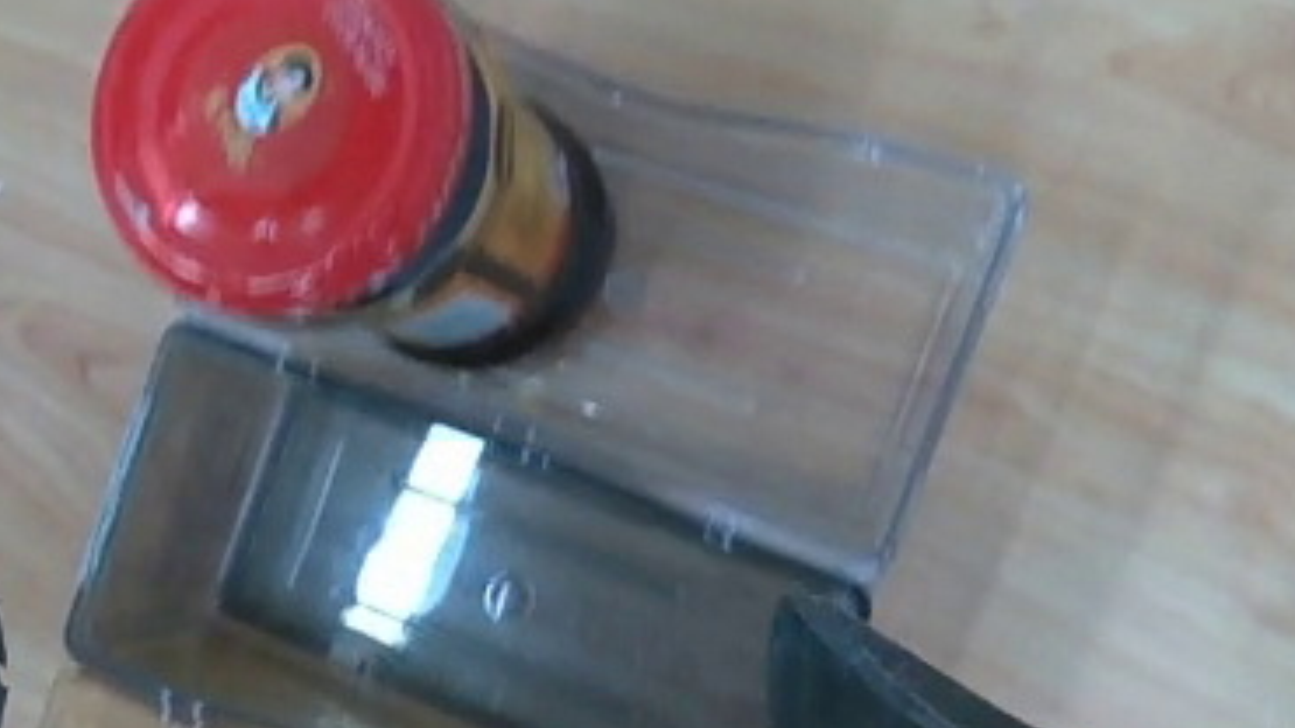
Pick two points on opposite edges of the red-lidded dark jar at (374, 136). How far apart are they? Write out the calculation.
Physical size ≈ 6.1 cm
Endpoints: (206, 305), (476, 36)
Size in the image = √((476 − 206)² + (305 − 36)²) = 381 px
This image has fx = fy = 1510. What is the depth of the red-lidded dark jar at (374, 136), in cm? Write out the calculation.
Depth = focal length × physical size / size in the image = 1510 × 6.1 / 381 = 24.2 cm
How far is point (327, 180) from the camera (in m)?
0.240
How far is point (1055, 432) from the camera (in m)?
0.338
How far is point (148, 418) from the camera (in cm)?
33.3
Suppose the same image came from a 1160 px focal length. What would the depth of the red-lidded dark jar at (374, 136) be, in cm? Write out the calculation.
Depth = focal length × physical size / size in the image = 1160 × 6.1 / 381 = 18.6 cm
